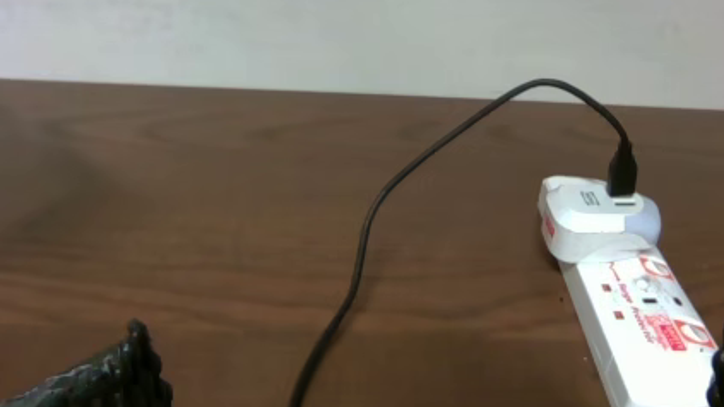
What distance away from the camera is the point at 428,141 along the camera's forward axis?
0.52 meters

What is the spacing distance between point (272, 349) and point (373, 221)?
0.435ft

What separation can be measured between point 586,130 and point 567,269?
0.24m

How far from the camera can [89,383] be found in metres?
0.09

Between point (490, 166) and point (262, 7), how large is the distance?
0.934 ft

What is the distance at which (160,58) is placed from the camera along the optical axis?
60.8cm

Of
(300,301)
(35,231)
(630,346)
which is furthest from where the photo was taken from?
(35,231)

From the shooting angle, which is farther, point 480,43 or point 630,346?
point 480,43

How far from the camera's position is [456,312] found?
33.2cm

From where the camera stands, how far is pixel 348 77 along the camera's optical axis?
604 mm

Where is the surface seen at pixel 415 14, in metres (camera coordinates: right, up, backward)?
(0.055, 0.194, -0.561)

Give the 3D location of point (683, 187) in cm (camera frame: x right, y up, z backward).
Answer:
(27.4, 1.3, -44.2)

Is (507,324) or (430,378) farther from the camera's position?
(507,324)

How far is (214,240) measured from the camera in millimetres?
397

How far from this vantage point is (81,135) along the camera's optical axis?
0.53 metres

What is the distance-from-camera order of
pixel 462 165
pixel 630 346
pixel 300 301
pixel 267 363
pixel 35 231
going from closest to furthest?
pixel 630 346, pixel 267 363, pixel 300 301, pixel 35 231, pixel 462 165

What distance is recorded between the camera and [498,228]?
400 millimetres

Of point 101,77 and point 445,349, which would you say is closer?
point 445,349

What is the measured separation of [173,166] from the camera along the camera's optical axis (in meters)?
0.48

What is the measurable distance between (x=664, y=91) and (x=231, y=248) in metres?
0.49

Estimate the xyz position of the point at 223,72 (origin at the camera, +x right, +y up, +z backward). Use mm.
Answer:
(-146, 141, -611)

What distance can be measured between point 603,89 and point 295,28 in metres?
0.34

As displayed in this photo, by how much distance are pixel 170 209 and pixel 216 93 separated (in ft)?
0.72
